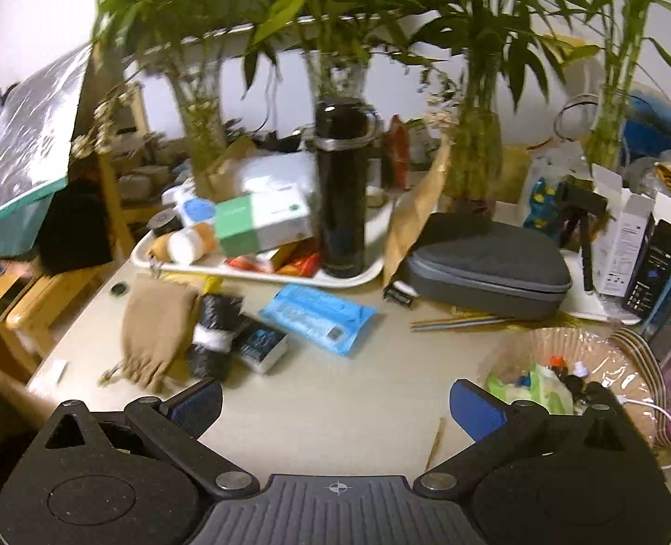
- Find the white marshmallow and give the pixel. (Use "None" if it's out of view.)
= None
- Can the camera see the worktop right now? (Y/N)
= Y.
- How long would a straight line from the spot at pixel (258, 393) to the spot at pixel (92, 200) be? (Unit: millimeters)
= 649
